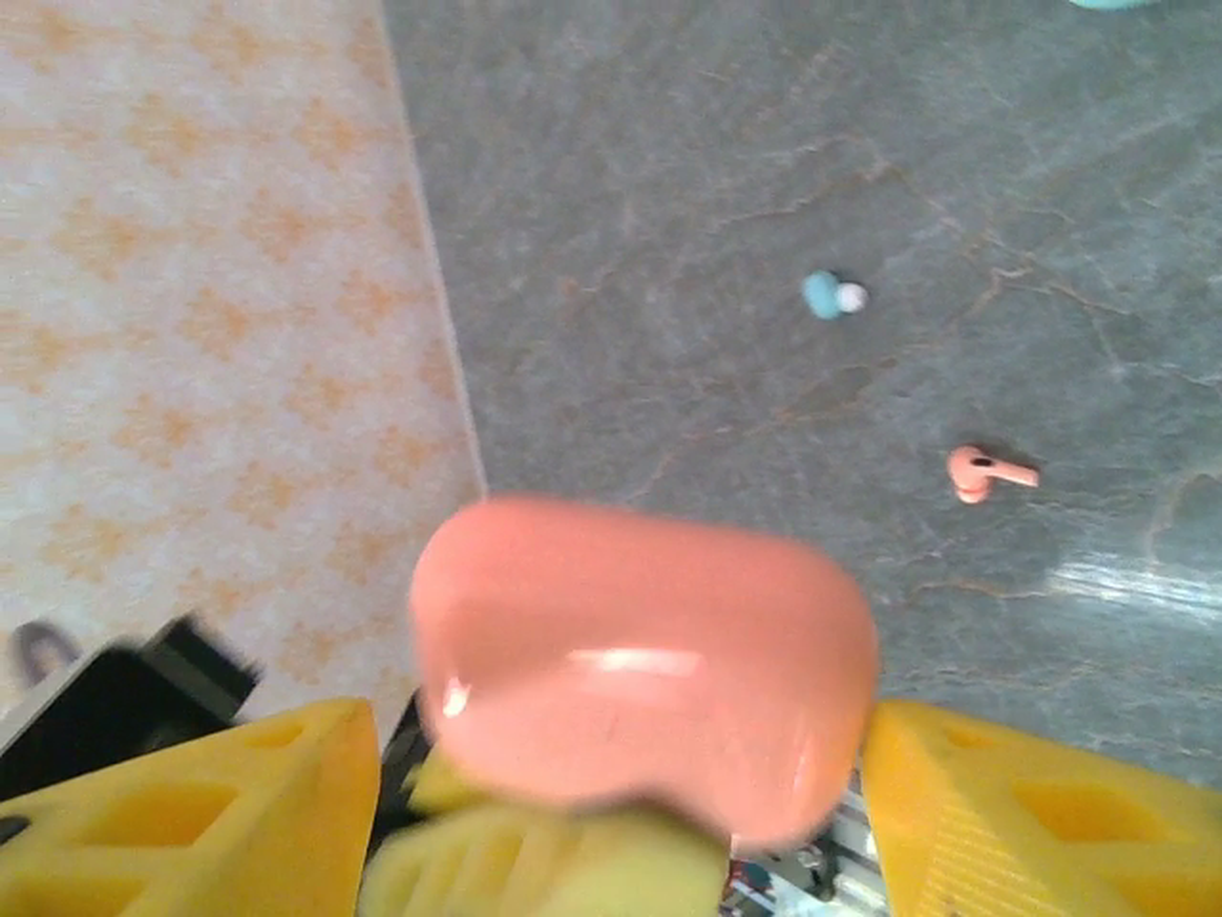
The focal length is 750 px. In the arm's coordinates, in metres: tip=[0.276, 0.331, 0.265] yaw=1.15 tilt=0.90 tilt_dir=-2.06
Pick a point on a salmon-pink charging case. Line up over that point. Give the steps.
Salmon-pink charging case: at (613, 654)
Spot straight below the gripper: (621, 733)
Error right in the image ≈ 0.000 m
Error up in the image ≈ 0.013 m
Image right, in the arm's axes = (cos(yaw), sin(yaw)) = (cos(1.15), sin(1.15)) = (0.408, 0.913)
Image up, in the arm's axes = (-sin(yaw), cos(yaw)) = (-0.913, 0.408)
Move = error right * image right + error up * image up = 0.000 * (0.408, 0.913) + 0.013 * (-0.913, 0.408) = (-0.012, 0.005) m
Goal = tip + move = (0.276, 0.331) + (-0.012, 0.005) = (0.264, 0.336) m
Length of the move = sqrt((-0.012)^2 + 0.005^2) = 0.013 m
Lined up already (within 0.02 m)? 0.013 < 0.02, so yes
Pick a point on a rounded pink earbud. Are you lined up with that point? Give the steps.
Rounded pink earbud: at (974, 469)
Spot straight below the gripper: (621, 733)
Error right in the image ≈ -0.065 m (measured in the arm's xy plane; from this camera angle, the point appears right of the landing spot)
Error up in the image ≈ -0.051 m (measured in the arm's xy plane; from this camera angle, the point appears above the landing spot)
Image right, in the arm's axes = (cos(yaw), sin(yaw)) = (cos(1.15), sin(1.15)) = (0.408, 0.913)
Image up, in the arm's axes = (-sin(yaw), cos(yaw)) = (-0.913, 0.408)
Move = error right * image right + error up * image up = -0.065 * (0.408, 0.913) + (-0.051) * (-0.913, 0.408) = (0.020, -0.080) m
Goal = tip + move = (0.276, 0.331) + (0.020, -0.080) = (0.296, 0.251) m
Length of the move = sqrt(0.020^2 + (-0.080)^2) = 0.082 m
Lined up (within 0.02 m)? 0.082 >= 0.02, so no
